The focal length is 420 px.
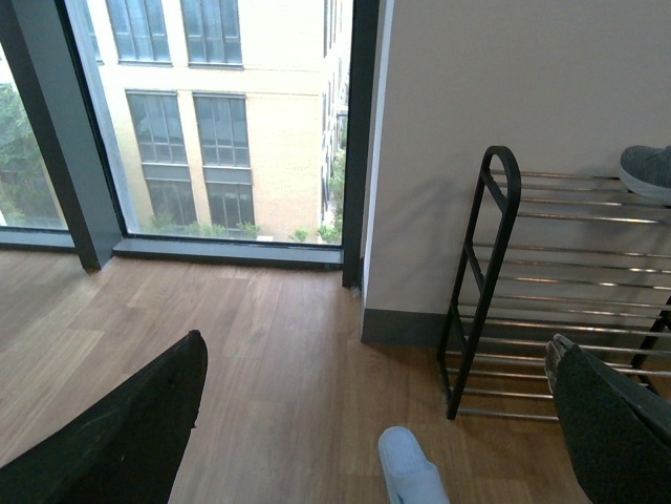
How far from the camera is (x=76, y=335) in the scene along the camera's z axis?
1037mm

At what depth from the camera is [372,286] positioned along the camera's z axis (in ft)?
2.822

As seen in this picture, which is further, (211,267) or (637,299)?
(211,267)

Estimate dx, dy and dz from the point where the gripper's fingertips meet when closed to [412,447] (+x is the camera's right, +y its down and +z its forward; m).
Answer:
(0.117, 0.289, 0.577)

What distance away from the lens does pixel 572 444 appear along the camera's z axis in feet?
0.288

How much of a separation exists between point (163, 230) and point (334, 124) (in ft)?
2.175

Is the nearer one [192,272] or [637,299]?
[637,299]

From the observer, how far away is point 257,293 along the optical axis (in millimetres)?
1170

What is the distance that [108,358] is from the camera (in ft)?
3.186

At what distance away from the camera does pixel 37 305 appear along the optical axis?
1135 mm

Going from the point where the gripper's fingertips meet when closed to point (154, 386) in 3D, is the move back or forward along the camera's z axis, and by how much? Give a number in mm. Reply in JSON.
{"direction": "back", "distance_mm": 25}

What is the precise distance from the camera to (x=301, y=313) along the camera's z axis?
1.096m

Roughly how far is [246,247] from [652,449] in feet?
4.297

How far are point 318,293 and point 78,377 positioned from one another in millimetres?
601

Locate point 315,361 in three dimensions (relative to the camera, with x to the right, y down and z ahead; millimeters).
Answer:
(-46, 237, 949)

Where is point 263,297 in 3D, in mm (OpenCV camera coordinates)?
(-197, 113, 1156)

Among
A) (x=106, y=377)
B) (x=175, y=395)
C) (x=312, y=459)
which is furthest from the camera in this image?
(x=106, y=377)

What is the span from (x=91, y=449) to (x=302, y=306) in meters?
1.065

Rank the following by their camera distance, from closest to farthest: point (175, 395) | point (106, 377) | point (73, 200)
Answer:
point (175, 395)
point (106, 377)
point (73, 200)

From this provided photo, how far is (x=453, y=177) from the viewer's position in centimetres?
72.0

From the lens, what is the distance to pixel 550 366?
0.318 feet

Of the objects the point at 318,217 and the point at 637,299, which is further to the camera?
the point at 318,217

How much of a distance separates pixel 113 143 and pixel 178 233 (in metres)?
0.323

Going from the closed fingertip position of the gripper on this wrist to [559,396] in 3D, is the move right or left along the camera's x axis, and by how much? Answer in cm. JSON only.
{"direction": "right", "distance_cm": 4.1}

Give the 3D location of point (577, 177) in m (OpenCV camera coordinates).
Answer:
(0.390, -0.127, 0.670)

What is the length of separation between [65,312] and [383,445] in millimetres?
917

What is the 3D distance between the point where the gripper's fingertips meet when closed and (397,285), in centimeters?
76.0
